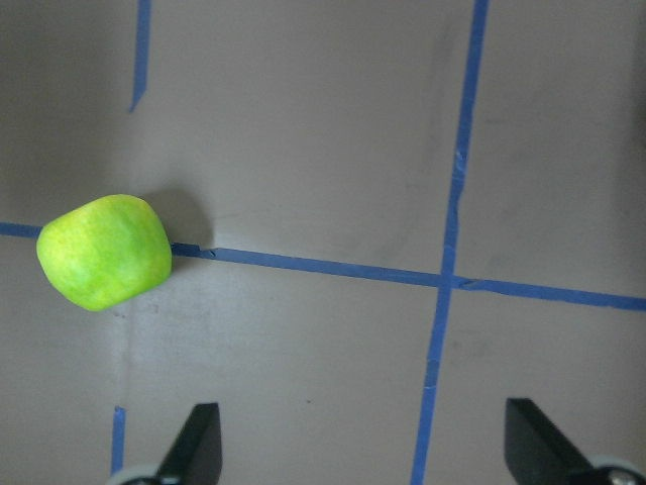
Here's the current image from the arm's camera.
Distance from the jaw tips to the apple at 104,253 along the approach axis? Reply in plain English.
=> Along the gripper's pointing direction, the apple at 104,253 lies ahead of the fingertips by 0.15 metres.
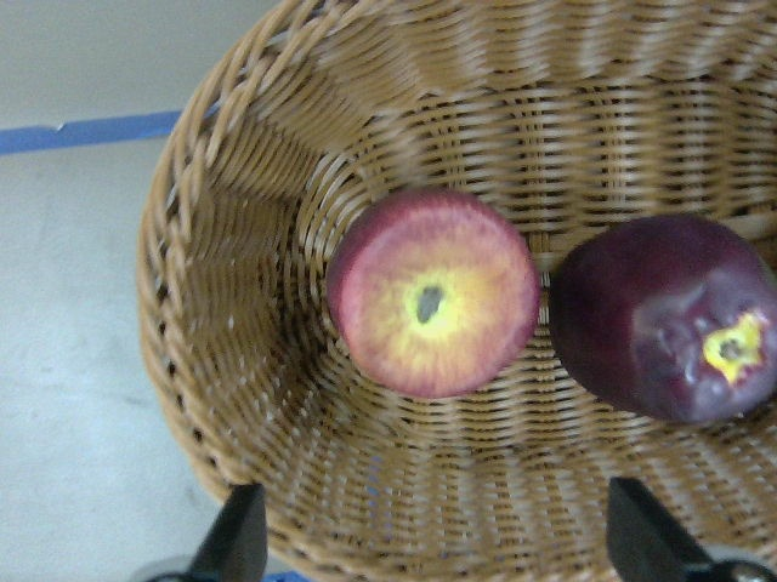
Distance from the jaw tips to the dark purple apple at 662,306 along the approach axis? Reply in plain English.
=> Along the gripper's pointing direction, the dark purple apple at 662,306 lies ahead of the fingertips by 0.03 metres.
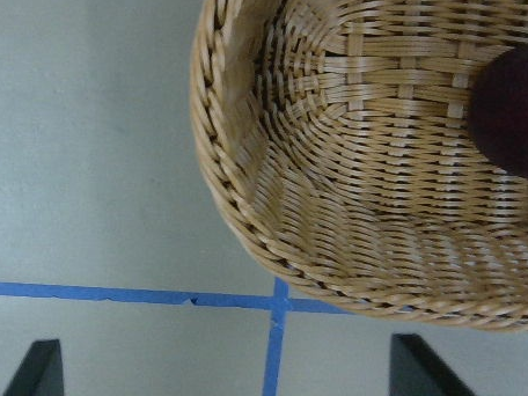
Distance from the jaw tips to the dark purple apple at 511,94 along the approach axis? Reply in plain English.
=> Along the gripper's pointing direction, the dark purple apple at 511,94 lies ahead of the fingertips by 0.11 metres.
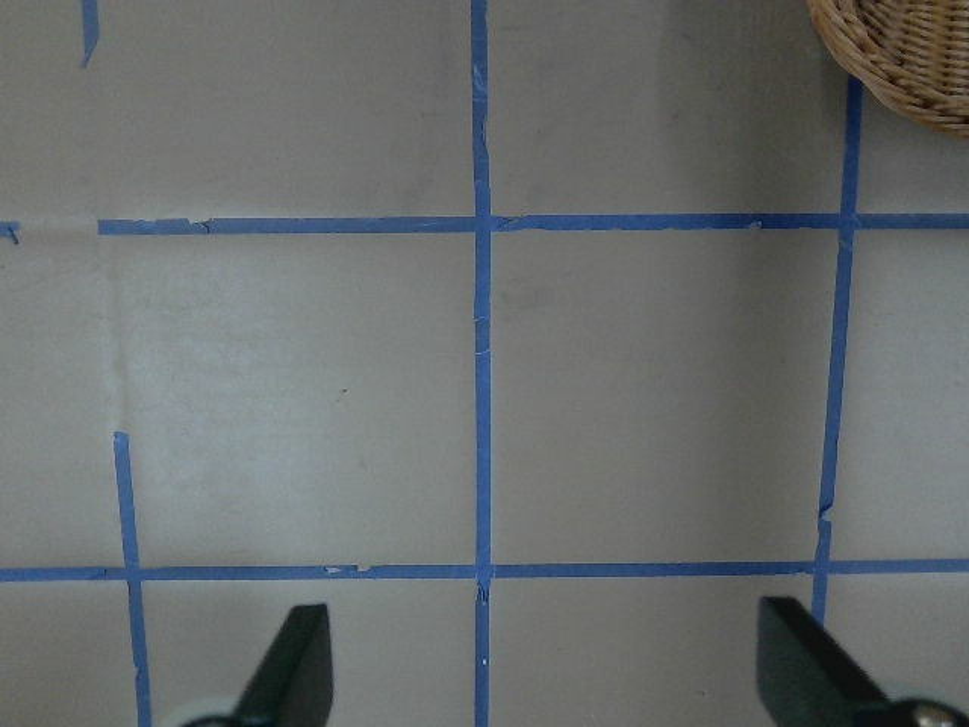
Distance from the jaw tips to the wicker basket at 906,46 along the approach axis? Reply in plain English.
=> Along the gripper's pointing direction, the wicker basket at 906,46 lies ahead of the fingertips by 0.29 metres.
